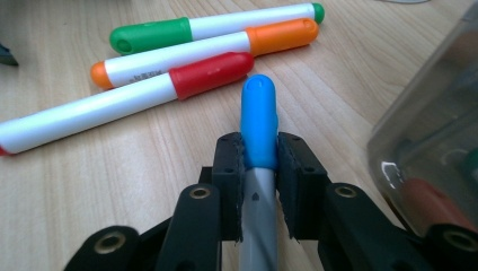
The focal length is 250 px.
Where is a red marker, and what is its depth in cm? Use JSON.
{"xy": [27, 132], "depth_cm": 11.2}
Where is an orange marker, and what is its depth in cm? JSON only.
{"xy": [122, 70], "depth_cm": 13.0}
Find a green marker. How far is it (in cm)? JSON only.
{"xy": [134, 38], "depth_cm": 13.9}
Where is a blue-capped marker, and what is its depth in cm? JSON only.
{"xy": [257, 251], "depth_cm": 7.6}
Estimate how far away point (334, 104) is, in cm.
14.1
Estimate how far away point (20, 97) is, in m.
0.136
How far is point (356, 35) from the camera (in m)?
0.168
